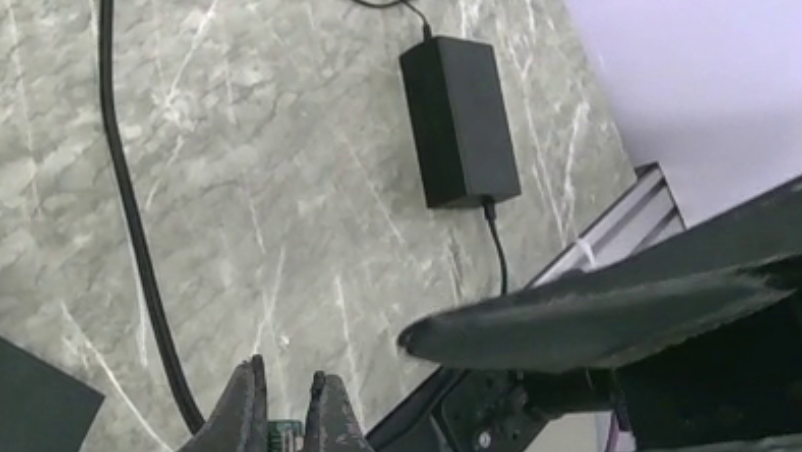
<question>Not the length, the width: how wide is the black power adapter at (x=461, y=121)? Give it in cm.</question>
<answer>6.3cm.</answer>
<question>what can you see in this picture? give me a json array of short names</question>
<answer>["black power adapter", "thick black cable", "thin black cord", "gripper jaws", "grey marbled surface", "metal rail", "dark flat panel", "small green thing between the jaws"]</answer>
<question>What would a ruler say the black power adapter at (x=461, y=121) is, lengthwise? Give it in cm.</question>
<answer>10.7cm.</answer>
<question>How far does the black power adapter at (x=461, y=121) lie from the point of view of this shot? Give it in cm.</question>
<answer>49.9cm.</answer>
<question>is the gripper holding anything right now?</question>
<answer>doesn't look like it</answer>
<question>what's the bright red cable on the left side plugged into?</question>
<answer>the cable on the left is black, not red, and its ends aren't visible</answer>
